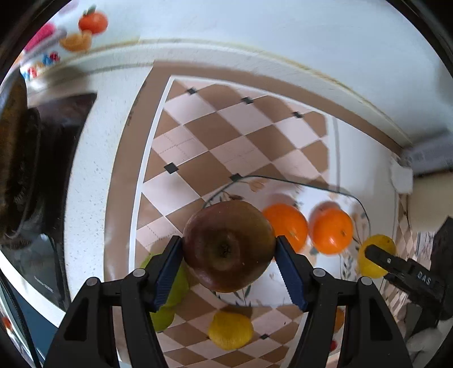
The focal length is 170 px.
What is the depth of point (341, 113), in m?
0.256
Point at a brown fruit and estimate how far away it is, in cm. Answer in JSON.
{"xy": [228, 244], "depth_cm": 9.0}
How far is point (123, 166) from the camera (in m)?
0.197
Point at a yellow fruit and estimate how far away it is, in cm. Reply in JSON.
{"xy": [230, 330], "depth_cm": 15.5}
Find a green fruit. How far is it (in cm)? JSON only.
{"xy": [162, 318], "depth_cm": 15.1}
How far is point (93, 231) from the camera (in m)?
0.183
